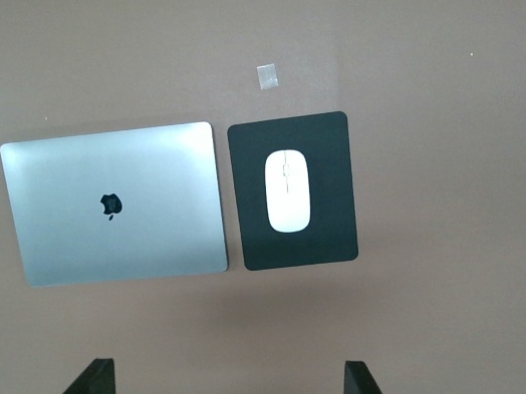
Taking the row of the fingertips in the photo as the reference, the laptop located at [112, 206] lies above it.
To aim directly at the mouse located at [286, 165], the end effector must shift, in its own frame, up.
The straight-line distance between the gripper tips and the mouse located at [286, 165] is 0.40 m.
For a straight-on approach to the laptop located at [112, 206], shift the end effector 0.19 m to the left and 0.05 m up.
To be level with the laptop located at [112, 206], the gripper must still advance 0.39 m.
